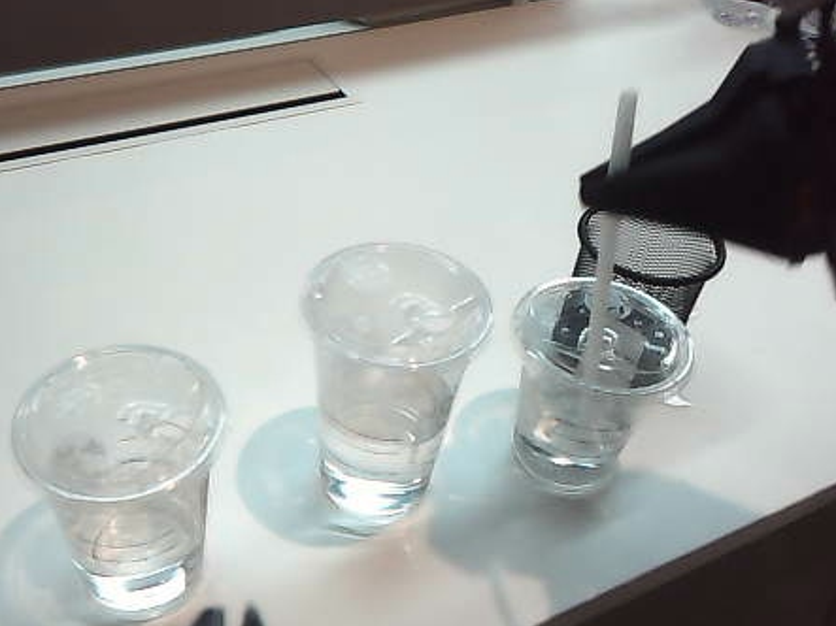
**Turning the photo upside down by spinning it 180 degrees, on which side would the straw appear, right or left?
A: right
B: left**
B: left

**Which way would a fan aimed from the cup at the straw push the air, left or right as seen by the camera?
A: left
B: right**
B: right

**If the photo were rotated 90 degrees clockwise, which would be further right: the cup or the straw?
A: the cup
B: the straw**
B: the straw

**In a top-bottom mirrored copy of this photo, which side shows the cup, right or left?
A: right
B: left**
B: left

